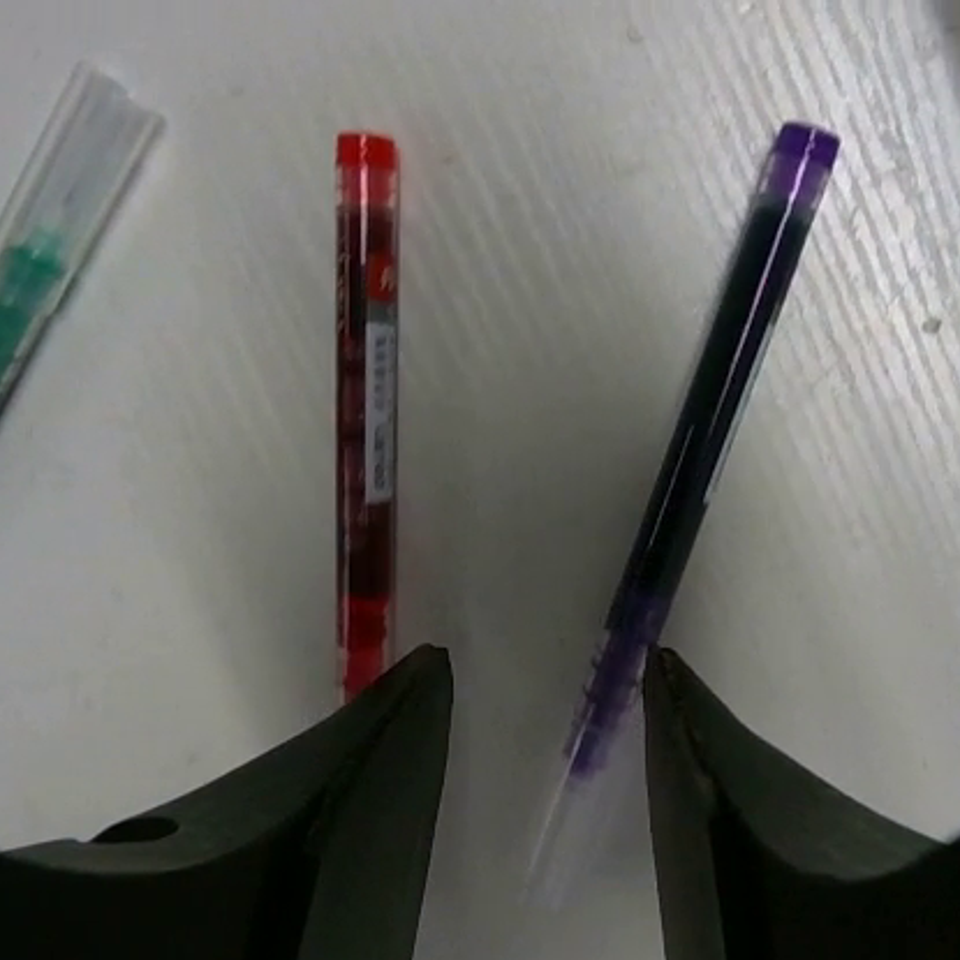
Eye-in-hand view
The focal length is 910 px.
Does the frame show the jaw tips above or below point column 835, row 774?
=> The jaw tips appear above point column 835, row 774 in the frame.
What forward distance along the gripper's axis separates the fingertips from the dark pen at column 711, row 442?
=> Around 2.7 cm to go.
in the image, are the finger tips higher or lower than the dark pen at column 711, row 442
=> The finger tips are lower in the image.
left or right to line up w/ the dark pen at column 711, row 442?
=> Confirmed: right.
